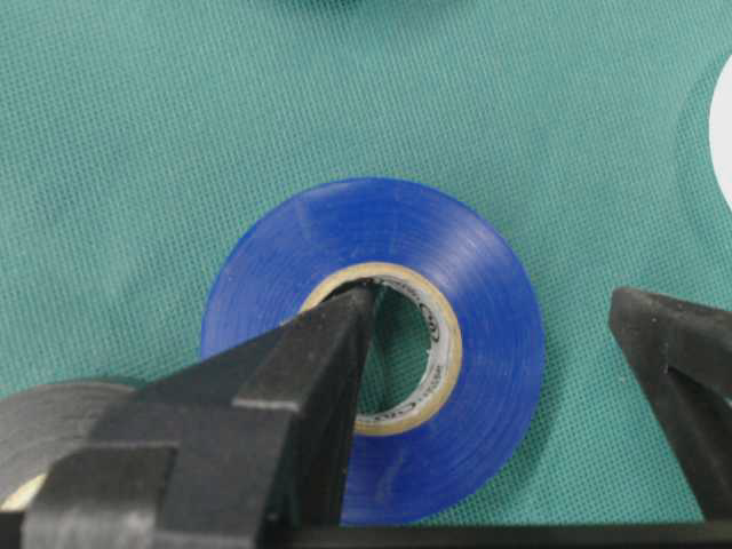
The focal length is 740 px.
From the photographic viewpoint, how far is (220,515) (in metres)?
0.069

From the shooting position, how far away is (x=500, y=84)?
0.605 feet

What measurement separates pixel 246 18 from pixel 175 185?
43 mm

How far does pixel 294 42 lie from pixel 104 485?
0.130 meters

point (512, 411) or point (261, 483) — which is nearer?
point (261, 483)

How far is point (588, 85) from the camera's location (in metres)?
0.188

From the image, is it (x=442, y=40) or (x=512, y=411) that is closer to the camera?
(x=512, y=411)

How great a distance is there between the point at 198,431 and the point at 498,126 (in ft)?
0.417

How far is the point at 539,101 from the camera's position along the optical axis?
0.186 metres

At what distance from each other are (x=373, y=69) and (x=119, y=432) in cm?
12.3

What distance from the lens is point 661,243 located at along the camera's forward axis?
0.189 m

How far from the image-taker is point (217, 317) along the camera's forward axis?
0.151 m

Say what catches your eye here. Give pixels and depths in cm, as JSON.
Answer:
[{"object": "blue tape roll", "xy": [456, 435], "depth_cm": 15.8}, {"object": "black roll", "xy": [45, 423], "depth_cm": 14.6}]

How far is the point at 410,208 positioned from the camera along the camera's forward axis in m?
0.159

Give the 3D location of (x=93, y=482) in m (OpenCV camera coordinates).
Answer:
(-0.026, 0.019, 0.073)

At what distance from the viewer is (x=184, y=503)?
0.231ft

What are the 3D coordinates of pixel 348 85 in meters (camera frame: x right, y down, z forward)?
(-0.003, -0.048, 0.179)

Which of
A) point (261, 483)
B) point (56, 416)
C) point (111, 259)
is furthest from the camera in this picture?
point (111, 259)
